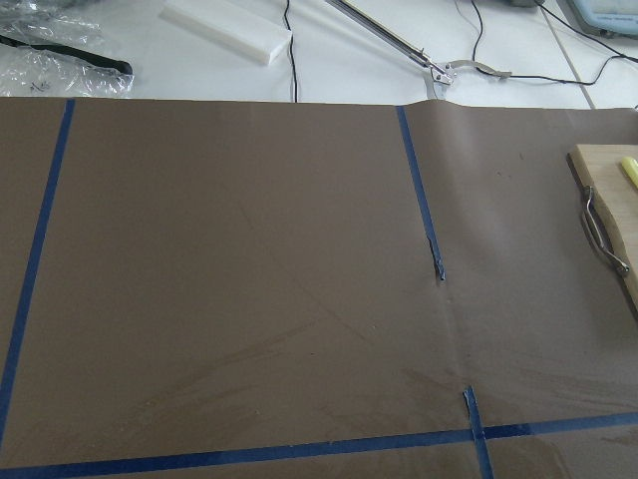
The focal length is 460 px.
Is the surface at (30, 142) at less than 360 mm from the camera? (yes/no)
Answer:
No
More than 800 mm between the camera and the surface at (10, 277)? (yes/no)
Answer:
No
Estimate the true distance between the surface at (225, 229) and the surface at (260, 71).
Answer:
~377 mm
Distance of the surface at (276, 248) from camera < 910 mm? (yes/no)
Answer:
Yes
